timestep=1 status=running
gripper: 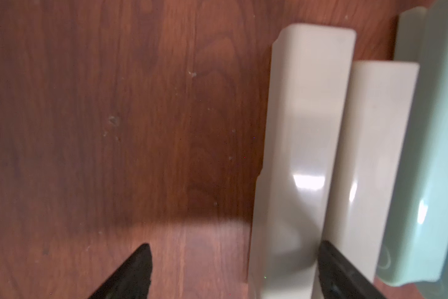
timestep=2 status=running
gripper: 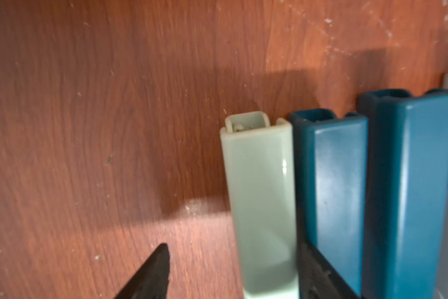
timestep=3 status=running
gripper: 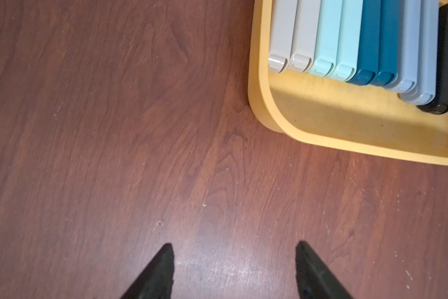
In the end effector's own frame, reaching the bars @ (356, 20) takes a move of 13.4 centimetres right, 8.3 centimetres up and 20.0 centimetres forward.
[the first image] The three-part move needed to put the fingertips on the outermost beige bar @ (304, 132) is 2.5 centimetres right, 5.0 centimetres up and 0.8 centimetres forward.
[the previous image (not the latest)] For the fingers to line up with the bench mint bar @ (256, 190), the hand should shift 0.7 centimetres right.
